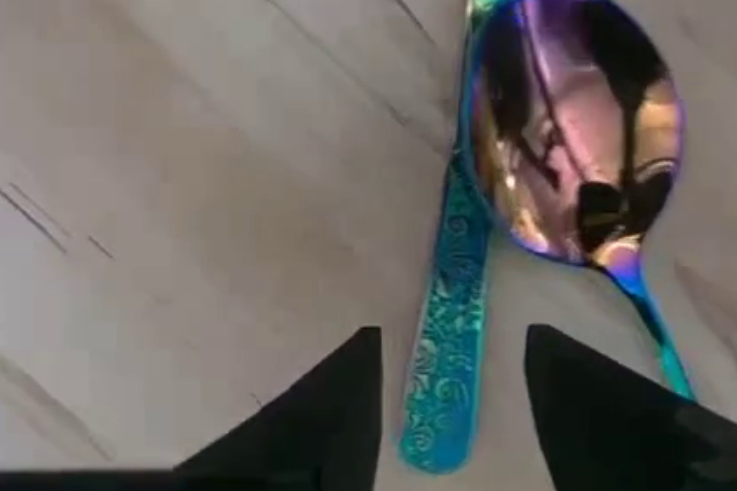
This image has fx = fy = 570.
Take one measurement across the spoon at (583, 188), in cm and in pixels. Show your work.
True span ≈ 4.3 cm
Opposite edges: (480, 192), (672, 186)
Apparent span = √((672 − 480)² + (192 − 186)²) = 192 px
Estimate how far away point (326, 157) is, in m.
0.13
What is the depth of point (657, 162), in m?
0.12
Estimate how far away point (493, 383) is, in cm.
14.8
